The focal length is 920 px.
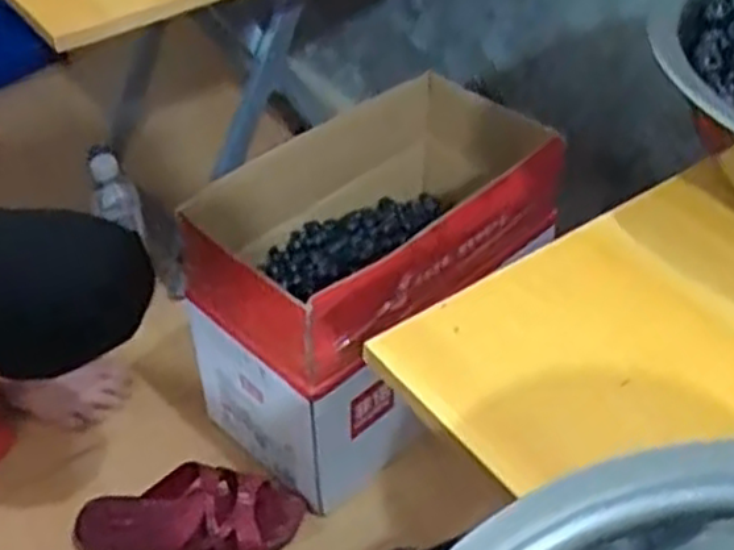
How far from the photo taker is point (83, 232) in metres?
0.783

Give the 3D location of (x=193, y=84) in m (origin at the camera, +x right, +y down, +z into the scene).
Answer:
(-0.296, -0.324, 1.561)

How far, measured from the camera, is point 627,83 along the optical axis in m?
1.055

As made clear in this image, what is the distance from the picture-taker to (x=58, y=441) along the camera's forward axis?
106.6 cm

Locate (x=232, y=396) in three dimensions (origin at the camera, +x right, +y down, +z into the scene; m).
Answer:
(-0.146, 0.132, 0.993)

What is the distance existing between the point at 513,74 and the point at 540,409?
2.720 ft

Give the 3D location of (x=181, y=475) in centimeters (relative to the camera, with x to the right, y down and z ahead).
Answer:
(-20.0, 21.6, 98.4)

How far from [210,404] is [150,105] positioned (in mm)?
740

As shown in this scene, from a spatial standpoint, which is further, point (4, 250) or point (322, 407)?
point (322, 407)

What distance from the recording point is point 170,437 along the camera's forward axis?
3.706 feet

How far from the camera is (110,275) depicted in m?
0.789

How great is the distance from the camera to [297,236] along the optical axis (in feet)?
3.412

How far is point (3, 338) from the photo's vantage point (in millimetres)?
804

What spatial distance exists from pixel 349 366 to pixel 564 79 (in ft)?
1.702

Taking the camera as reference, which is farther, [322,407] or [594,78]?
[594,78]

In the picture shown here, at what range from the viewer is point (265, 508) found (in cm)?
98.1

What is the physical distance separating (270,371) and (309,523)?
182mm

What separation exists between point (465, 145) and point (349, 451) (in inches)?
16.20

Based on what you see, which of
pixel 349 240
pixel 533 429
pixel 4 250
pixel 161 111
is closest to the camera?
pixel 533 429

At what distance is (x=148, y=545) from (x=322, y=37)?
104.7 centimetres

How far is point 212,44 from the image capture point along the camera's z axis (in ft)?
4.848

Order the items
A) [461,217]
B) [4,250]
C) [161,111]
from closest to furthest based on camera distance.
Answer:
[4,250], [461,217], [161,111]

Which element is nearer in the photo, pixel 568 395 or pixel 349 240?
pixel 568 395
